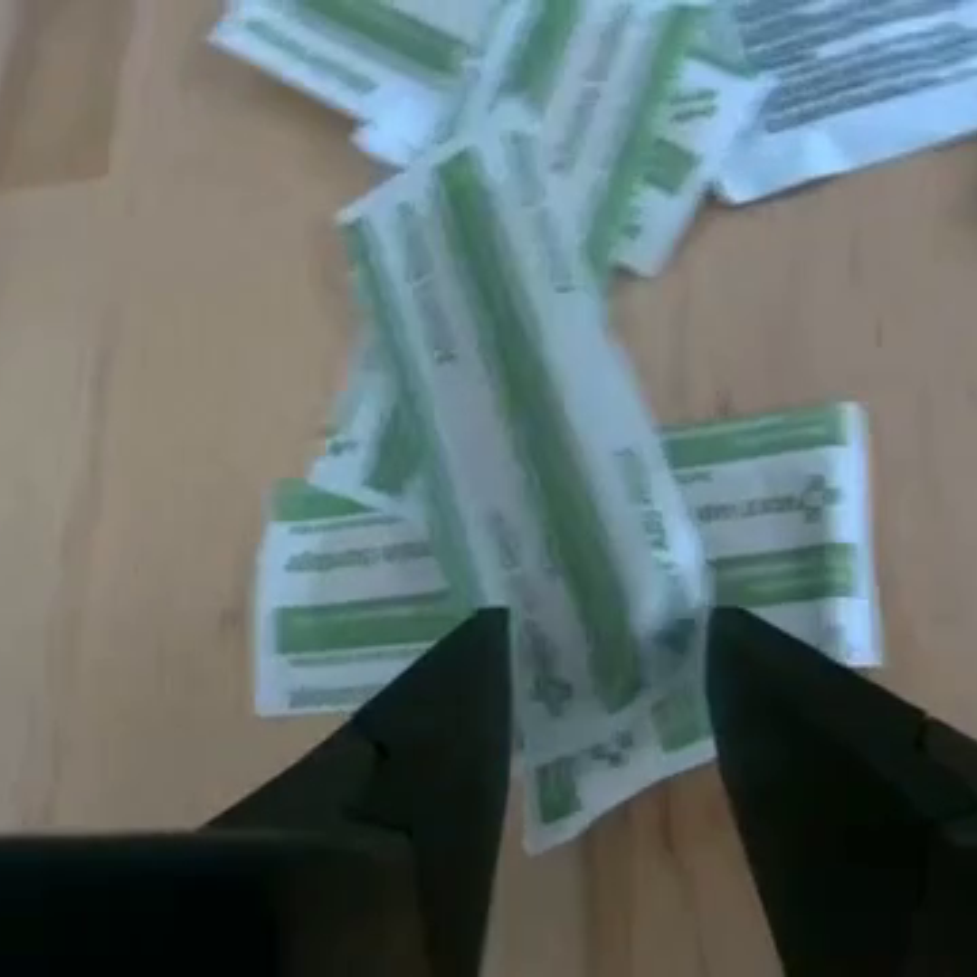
The straight-line distance between the gripper tips and the green strip at <506, 321> is 2.0 in.
The straight-line distance between the gripper tips and the green-and-white strip packet at <565, 544> is 0.7 in.
